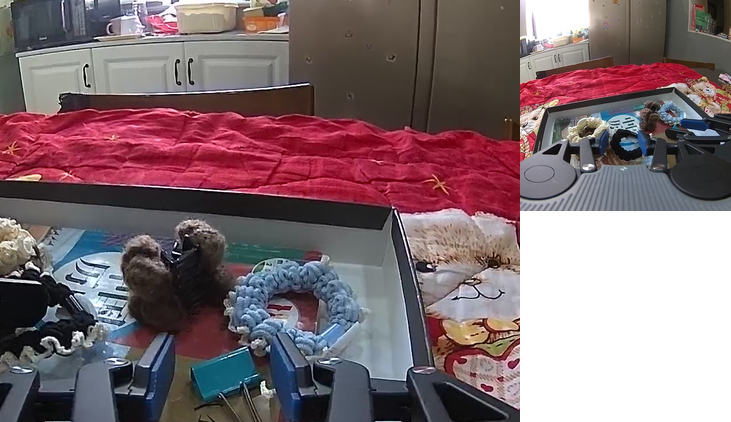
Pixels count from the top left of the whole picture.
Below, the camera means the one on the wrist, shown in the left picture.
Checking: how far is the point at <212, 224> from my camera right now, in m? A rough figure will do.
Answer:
approximately 0.26 m
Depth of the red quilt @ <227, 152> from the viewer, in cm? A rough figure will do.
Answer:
approximately 41 cm
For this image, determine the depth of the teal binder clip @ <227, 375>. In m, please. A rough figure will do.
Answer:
approximately 0.16 m
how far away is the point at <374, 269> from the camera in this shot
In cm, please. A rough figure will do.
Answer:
approximately 24 cm
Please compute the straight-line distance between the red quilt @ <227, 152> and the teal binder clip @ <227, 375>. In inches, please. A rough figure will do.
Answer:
approximately 11 in
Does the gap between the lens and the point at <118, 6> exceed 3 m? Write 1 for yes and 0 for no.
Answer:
0
